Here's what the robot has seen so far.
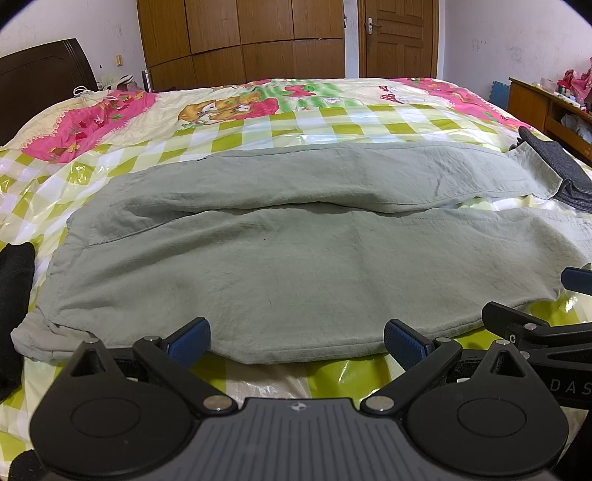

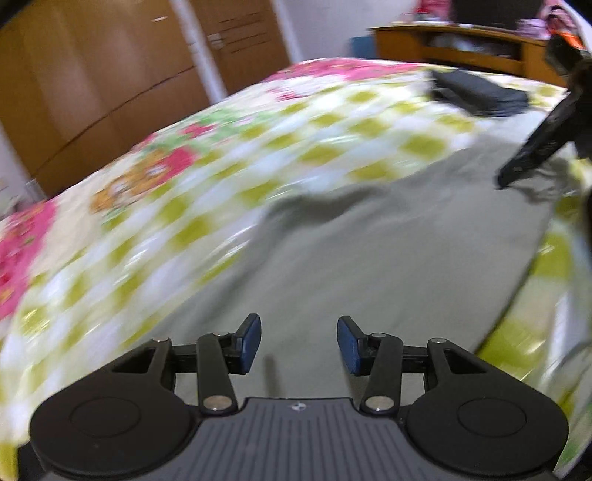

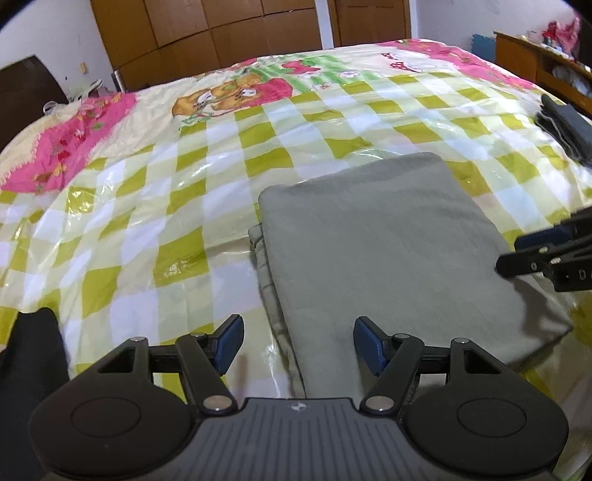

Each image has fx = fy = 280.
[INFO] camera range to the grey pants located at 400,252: 19.1 centimeters
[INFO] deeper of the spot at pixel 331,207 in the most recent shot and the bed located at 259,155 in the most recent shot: the bed located at 259,155 in the most recent shot
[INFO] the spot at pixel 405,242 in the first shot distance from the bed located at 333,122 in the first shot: 36.3 centimeters
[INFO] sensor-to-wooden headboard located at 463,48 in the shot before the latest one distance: 90.6 centimeters
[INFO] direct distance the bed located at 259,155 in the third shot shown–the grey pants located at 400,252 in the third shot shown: 24.0 centimeters
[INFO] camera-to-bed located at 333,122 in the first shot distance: 50.4 centimeters
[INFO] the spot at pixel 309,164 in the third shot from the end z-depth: 36.1 centimeters
